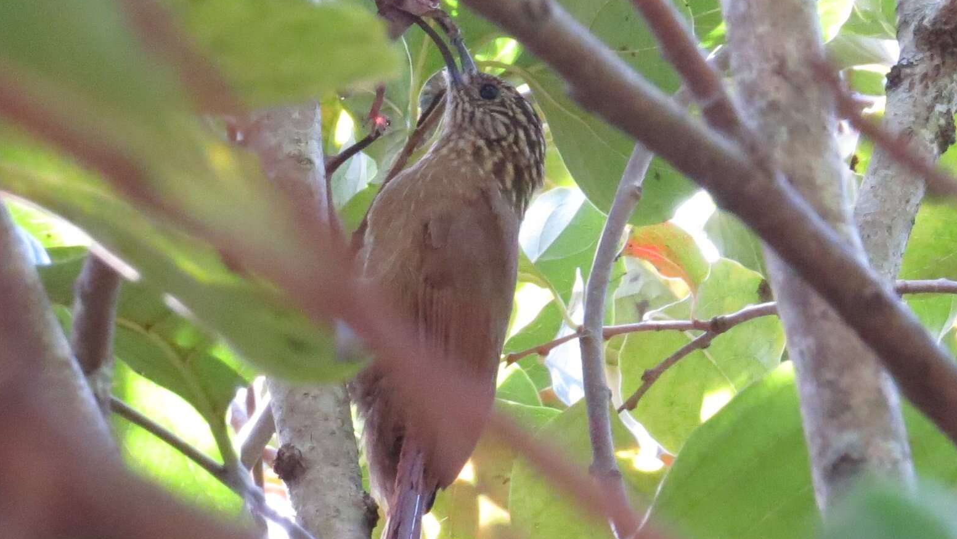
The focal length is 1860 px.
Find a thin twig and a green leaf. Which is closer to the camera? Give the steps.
Thin twig: at (594, 329), depth ≈ 72.0 cm
Green leaf: at (744, 520), depth ≈ 56.0 cm
Compare the depths: 56.0 < 72.0
Closer to the camera: green leaf
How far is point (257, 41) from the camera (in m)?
0.412
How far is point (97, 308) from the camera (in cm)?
49.7
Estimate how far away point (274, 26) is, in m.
0.411
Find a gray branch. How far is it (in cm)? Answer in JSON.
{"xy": [315, 407], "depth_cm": 66.1}
